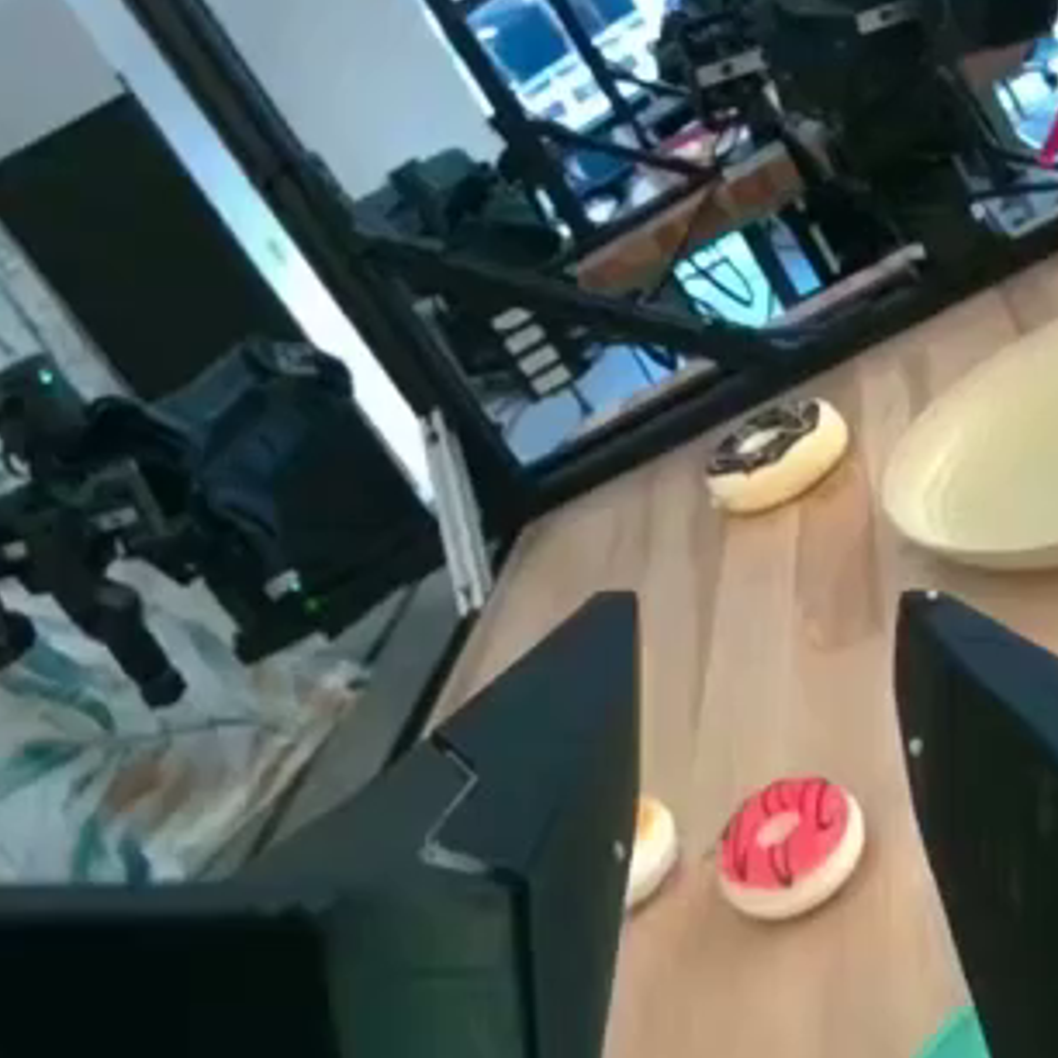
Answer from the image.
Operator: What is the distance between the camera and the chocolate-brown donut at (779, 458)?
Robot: Its depth is about 60.5 cm.
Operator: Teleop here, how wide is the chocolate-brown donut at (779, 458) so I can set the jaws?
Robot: Something like 8.3 cm.
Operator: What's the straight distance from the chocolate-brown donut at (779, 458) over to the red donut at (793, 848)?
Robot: Estimated: 28.7 cm.
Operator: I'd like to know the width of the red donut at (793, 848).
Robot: Around 5.0 cm across.
